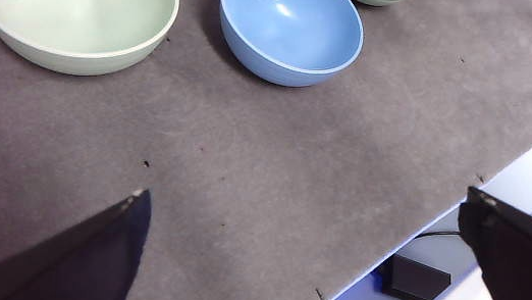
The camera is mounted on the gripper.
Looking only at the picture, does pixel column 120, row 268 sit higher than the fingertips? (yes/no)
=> No.
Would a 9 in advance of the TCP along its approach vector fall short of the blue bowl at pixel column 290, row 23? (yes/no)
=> Yes.
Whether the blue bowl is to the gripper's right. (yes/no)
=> No.
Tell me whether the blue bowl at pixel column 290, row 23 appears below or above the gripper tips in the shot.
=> Above.
